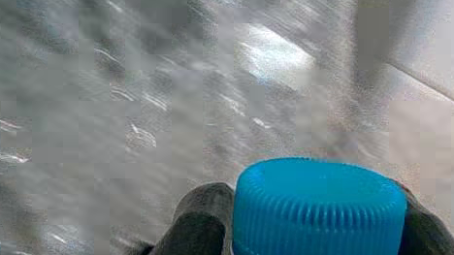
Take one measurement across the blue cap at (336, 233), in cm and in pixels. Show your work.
True size ~ 2.9 cm
Opposite edges: (233, 219), (399, 242)
Size in pixels = sqrt((399 - 233)**2 + (242 - 219)**2) = 168 px
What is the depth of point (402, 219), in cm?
6.8
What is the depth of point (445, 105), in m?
0.525
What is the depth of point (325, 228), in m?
0.061
